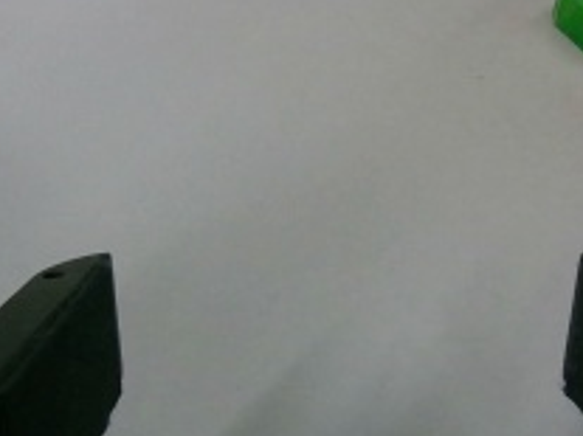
What's the distance from my viewpoint to the point at (328,282)? Roughly is fine.

145 mm

Of the point at (161,361) and the point at (457,68), which lies nearer to the camera?

The point at (161,361)

If I drew a straight line from the point at (161,361) to the point at (294,226), how long would it be? Roughly is fine.

47 mm

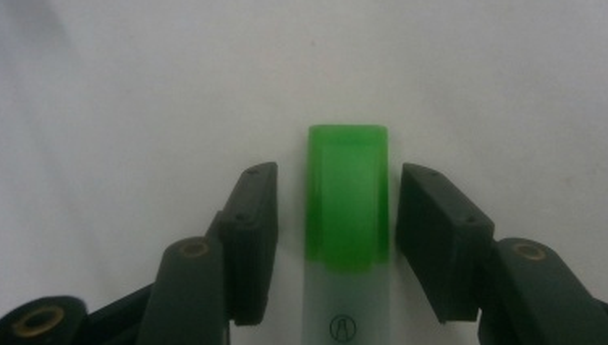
What's the distance from my viewpoint to the point at (295,51)? Roughly is fine.

120 mm

If I drew a straight line from the point at (295,51) to the point at (440,316), how long would it be? Roughly is fine.

91 mm

